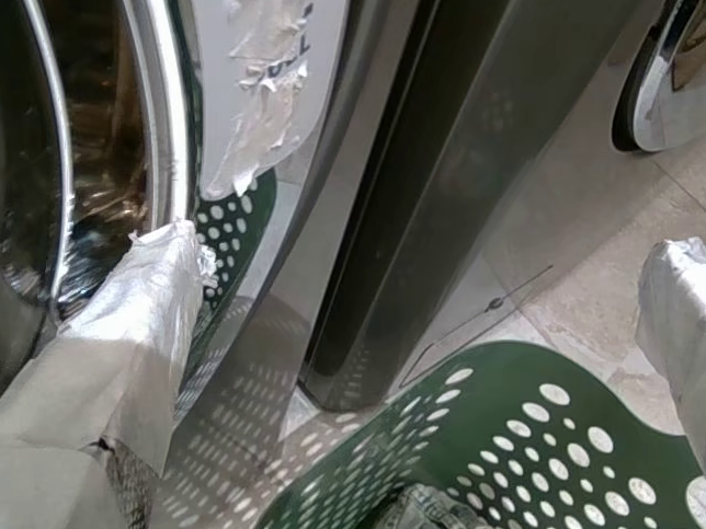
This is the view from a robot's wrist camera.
How far would I have to move to get from the surface at (474, 451) to the basket near (592, 497) in a straight line in centimeters? A rough figure will do. Reply in plain English. Somewhere around 10 cm.
Guess how far the basket near (592, 497) is from the lens. [centimeters] A rough figure will do. Reply in plain English. It's 49 cm away.
As seen in the photo, which lies farther from the camera: the surface at (635, 461) or the surface at (551, 519)? Reply in plain English. the surface at (551, 519)
Length of the straight line joining the surface at (635, 461) and the surface at (551, 519) in centimeters? A rough figure will do. Reply in plain English. Best guess: 12 cm.
the camera and the surface at (581, 334) less than 200 cm apart? Write 1 for yes and 0 for no. 1
How far back from the lens is the surface at (490, 508) in centimeters? A rough figure will do. Reply in plain English. Depth: 59 cm.
